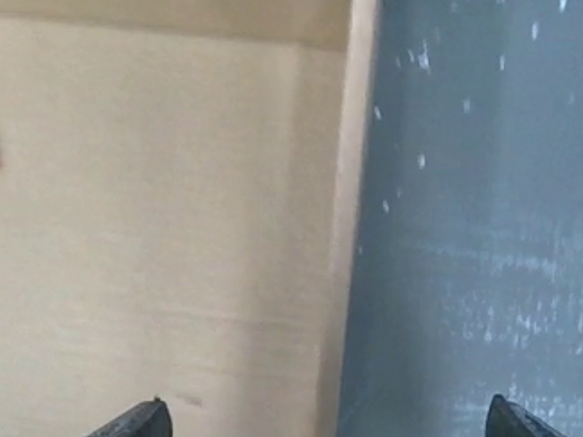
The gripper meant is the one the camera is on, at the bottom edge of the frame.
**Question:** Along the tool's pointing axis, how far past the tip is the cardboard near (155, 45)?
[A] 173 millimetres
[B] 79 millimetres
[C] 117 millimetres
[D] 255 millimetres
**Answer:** C

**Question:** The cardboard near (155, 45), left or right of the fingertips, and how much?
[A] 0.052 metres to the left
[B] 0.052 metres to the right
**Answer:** A

